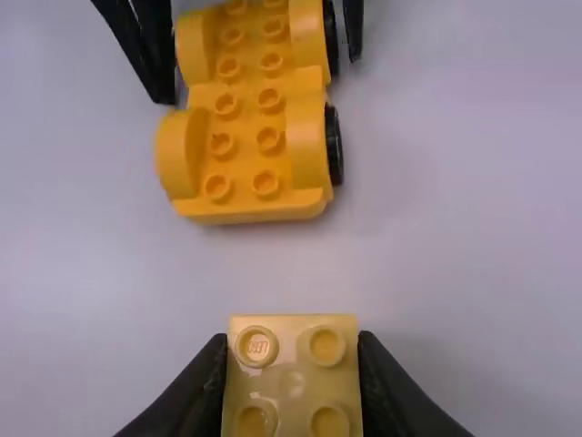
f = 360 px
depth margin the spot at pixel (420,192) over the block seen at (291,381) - 41 millimetres
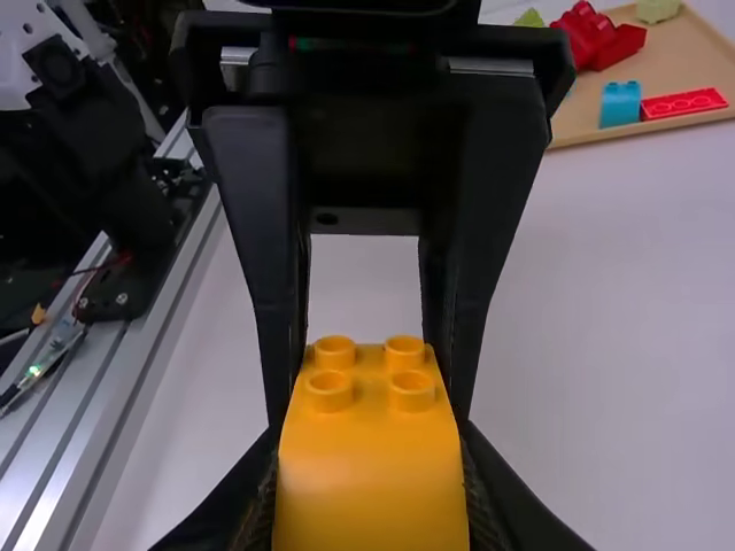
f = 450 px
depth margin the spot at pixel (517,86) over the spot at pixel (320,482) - 27 millimetres
